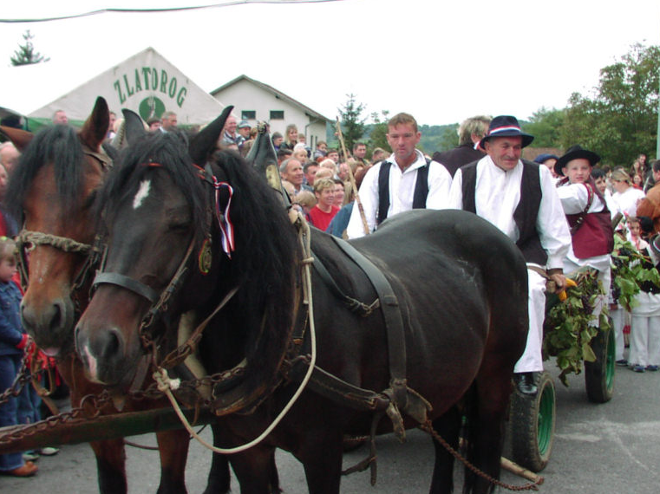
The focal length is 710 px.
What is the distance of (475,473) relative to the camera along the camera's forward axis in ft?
12.1

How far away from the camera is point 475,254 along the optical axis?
3767 millimetres

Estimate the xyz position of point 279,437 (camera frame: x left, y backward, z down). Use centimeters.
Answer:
(19, -272, 73)

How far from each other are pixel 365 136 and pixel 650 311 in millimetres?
48104

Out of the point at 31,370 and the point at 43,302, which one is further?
the point at 31,370

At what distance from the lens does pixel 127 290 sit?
2.03 m

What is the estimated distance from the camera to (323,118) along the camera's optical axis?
5748cm

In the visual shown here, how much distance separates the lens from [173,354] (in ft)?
7.64

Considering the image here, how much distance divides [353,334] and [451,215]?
1.38 metres

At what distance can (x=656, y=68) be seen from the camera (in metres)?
30.6

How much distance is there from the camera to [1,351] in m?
4.71

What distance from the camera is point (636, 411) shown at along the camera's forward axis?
6.14 meters

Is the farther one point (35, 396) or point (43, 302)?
point (35, 396)

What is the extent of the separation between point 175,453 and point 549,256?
9.12 ft

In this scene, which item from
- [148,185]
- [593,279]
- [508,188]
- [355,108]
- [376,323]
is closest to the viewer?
[148,185]

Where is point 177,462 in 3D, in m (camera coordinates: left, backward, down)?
(0.67, -3.13, 0.95)

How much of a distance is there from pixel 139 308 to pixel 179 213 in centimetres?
31

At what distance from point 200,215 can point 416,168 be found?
314cm

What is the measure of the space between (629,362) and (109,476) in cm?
632

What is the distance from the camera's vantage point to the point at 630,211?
33.4 feet

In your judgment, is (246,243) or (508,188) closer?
(246,243)

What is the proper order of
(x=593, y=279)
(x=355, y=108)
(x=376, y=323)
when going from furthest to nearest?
1. (x=355, y=108)
2. (x=593, y=279)
3. (x=376, y=323)

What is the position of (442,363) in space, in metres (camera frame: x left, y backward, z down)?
(-0.51, -3.24, 0.53)
